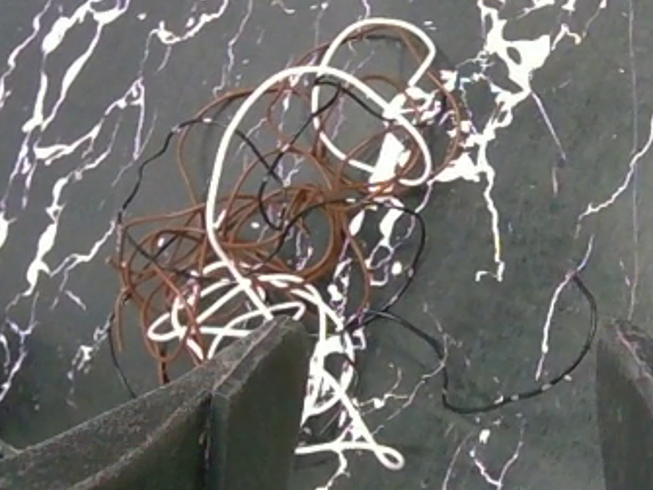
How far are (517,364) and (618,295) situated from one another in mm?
44

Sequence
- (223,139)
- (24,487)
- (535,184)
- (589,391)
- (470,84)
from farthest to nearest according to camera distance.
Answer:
1. (223,139)
2. (470,84)
3. (535,184)
4. (589,391)
5. (24,487)

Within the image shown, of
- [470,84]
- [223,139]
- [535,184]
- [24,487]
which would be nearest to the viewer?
[24,487]

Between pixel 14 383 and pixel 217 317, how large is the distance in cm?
11.7

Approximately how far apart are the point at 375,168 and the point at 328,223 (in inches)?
1.15

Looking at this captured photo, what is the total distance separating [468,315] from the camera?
0.31 m

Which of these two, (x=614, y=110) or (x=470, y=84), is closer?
(x=614, y=110)

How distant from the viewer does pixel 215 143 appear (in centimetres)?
39.4

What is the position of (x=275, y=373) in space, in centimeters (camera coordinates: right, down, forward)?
(-0.7, 1.9, 13.2)

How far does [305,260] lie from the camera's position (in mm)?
353

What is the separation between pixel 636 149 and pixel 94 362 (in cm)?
25.5

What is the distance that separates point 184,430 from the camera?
3.83 inches

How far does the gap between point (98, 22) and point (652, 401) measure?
1.344ft

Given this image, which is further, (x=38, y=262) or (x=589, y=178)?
(x=38, y=262)

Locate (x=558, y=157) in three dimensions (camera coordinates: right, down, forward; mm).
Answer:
(86, -33, 303)

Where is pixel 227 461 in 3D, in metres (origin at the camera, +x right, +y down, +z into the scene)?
(-0.012, 0.027, 0.108)

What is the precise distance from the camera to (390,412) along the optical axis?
317 millimetres

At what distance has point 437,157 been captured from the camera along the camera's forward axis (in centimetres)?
33.1

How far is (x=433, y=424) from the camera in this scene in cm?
30.7

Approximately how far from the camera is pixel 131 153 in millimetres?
420

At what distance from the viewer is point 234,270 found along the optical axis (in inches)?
14.19

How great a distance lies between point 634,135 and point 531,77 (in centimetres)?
4.9

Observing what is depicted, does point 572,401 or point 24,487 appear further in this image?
point 572,401
